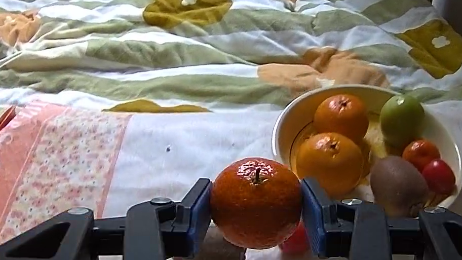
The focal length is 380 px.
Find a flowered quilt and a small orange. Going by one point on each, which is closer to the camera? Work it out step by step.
Flowered quilt: pixel (87, 36), depth ≈ 93.0 cm
Small orange: pixel (343, 114), depth ≈ 38.2 cm
Depths: 38.2 < 93.0
Answer: small orange
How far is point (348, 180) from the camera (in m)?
0.329
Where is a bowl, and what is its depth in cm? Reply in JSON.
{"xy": [293, 125], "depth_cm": 40.7}
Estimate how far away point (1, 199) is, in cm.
33.0
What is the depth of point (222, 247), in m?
0.272
